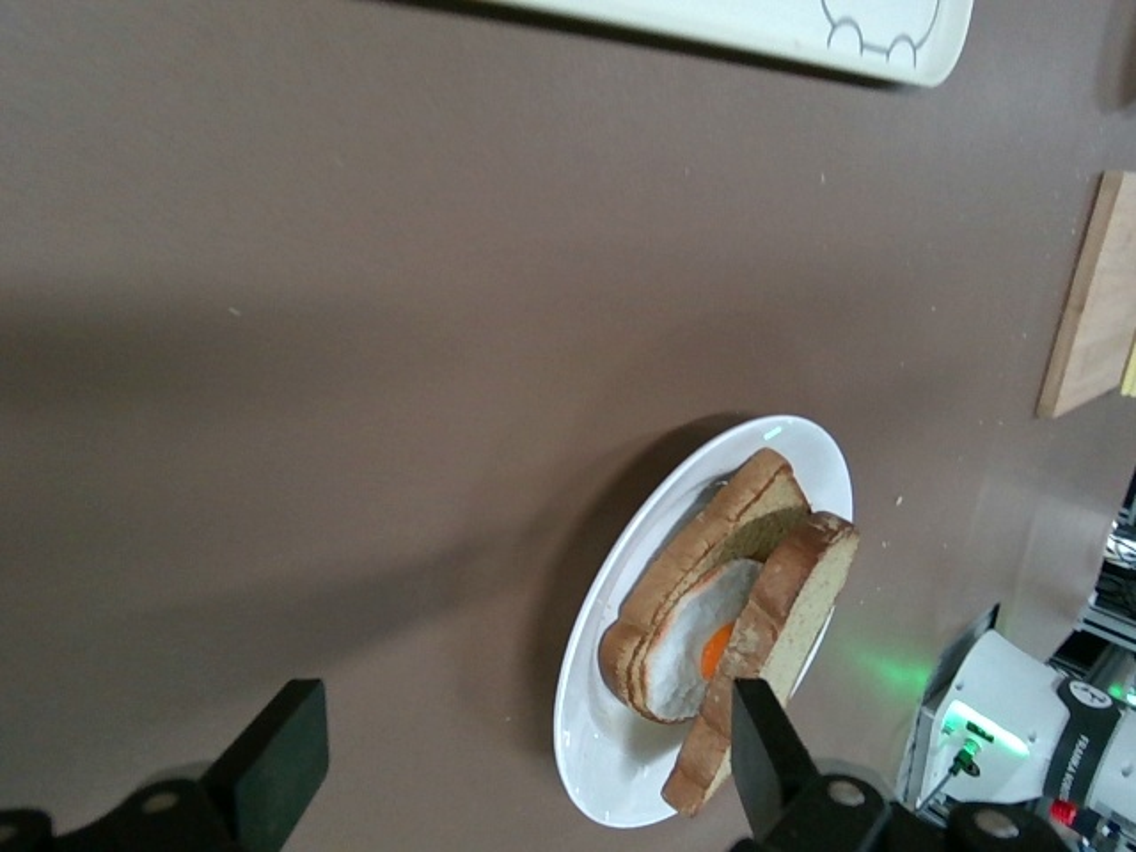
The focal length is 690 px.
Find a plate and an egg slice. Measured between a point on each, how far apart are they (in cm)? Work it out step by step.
Plate: at (616, 755), depth ~ 34.2 cm
Egg slice: at (687, 648), depth ~ 32.8 cm
Difference in the image plane ~ 6.7 cm
Depth difference = 34.2 - 32.8 = 1.4 cm
Distance = sqrt(difference in the image plane**2 + depth difference**2) = sqrt(6.7**2 + 1.4**2) = 6.8 cm
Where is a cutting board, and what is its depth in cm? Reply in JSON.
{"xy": [1090, 355], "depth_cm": 73.2}
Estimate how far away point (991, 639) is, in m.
0.794
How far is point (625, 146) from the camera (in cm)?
26.0
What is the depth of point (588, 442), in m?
0.293
